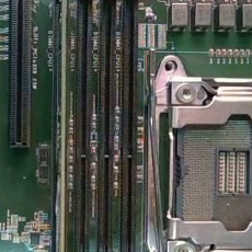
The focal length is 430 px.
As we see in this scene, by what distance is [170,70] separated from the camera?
0.667 ft

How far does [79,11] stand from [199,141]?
0.08m

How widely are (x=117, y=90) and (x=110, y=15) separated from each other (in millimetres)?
34

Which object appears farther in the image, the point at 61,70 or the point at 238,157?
the point at 238,157

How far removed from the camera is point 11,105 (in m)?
0.19

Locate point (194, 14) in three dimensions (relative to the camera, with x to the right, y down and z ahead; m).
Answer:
(0.030, -0.050, 0.201)

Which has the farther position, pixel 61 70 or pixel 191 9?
pixel 191 9

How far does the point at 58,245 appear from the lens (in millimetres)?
190

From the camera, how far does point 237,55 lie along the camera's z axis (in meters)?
0.21

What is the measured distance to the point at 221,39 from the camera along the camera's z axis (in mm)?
207

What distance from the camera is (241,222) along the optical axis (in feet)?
0.67

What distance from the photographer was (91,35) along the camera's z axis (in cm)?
19.5

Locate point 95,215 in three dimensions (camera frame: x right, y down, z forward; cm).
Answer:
(-1.4, 4.0, 19.5)

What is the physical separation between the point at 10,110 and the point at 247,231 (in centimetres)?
11.8

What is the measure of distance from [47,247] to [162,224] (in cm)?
5.3

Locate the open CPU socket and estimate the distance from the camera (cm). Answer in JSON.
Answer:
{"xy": [233, 170], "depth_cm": 20.5}

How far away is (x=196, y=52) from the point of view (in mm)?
205

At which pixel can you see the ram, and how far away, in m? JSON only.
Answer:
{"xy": [63, 121], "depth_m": 0.172}
